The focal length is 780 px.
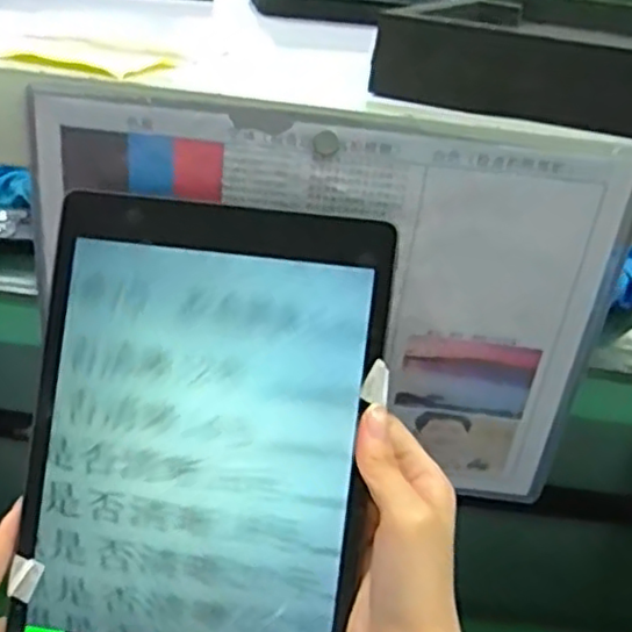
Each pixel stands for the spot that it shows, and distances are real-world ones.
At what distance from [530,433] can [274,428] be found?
0.588ft

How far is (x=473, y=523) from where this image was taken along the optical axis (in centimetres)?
87.4

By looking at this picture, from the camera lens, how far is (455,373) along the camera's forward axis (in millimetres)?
462

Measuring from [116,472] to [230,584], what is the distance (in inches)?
3.13

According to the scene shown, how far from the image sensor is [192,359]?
0.39 meters

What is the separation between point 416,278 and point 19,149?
0.749ft

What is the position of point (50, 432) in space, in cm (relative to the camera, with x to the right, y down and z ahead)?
(-13.5, 5.9, 38.2)

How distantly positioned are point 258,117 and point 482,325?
168 millimetres

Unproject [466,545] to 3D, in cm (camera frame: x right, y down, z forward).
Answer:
(16.2, 24.9, 83.7)

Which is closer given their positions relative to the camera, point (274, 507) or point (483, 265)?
point (274, 507)

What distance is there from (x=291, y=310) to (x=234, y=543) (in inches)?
4.68

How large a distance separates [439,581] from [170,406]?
0.502ft

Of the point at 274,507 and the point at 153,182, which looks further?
the point at 153,182

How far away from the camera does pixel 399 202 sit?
41.5 cm

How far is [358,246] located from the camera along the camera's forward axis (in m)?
0.39

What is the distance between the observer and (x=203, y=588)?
1.223 feet

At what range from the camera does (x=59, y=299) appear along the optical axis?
0.40 metres

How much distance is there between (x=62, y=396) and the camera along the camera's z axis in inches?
15.18

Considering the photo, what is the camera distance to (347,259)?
393 mm

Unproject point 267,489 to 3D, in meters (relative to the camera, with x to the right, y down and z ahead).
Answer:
(-0.024, 0.086, 0.377)
